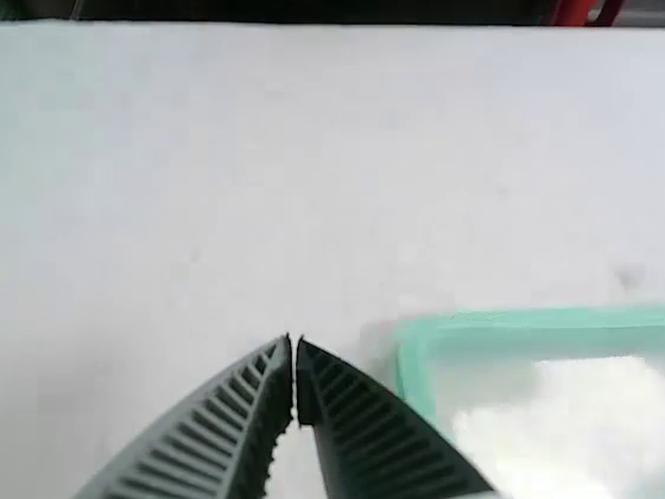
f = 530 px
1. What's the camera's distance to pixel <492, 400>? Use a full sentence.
Seen from the camera, pixel <492, 400> lies at a depth of 9.8 inches.
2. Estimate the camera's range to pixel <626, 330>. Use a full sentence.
The depth of pixel <626, 330> is 10.6 inches.
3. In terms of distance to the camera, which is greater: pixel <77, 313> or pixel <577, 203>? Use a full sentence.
For pixel <77, 313> versus pixel <577, 203>, the deeper object is pixel <577, 203>.
